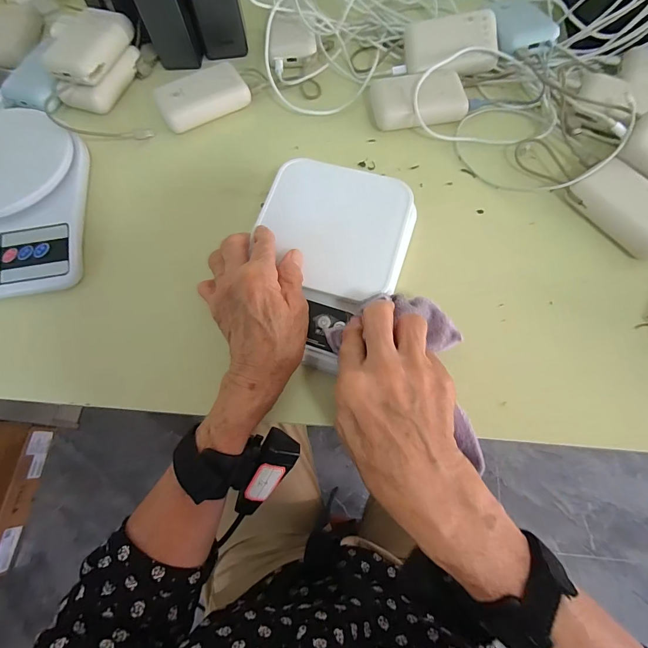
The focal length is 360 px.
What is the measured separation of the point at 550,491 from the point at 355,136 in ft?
3.23

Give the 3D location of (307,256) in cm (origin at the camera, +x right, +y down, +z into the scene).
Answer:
(-1.4, -6.1, 31.9)

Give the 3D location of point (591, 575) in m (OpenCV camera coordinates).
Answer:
(0.634, 0.597, 0.845)

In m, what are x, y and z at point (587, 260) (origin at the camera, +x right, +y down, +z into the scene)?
(0.256, -0.061, 0.346)

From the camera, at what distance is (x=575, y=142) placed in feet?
1.27

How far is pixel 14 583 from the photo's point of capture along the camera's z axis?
3.084 ft

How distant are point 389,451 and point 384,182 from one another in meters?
0.25

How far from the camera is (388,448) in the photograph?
0.22 meters

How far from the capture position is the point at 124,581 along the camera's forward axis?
0.25 meters

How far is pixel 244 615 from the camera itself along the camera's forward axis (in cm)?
25.6

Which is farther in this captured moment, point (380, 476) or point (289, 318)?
point (289, 318)

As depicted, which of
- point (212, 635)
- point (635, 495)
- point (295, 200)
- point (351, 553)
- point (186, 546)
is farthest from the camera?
point (635, 495)

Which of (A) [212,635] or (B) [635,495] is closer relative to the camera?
(A) [212,635]

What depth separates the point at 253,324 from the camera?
25.7cm

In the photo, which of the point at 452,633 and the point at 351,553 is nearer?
the point at 452,633

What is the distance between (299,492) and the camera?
522 millimetres

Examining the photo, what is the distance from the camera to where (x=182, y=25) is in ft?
1.35

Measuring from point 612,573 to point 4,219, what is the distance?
1321 millimetres

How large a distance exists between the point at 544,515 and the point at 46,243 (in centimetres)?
113.5

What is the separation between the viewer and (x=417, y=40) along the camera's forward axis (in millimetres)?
421

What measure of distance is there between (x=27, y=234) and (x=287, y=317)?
0.29 m

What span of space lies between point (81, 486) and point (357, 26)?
1232 mm

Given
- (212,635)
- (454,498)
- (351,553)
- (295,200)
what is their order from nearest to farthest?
(454,498) → (212,635) → (295,200) → (351,553)
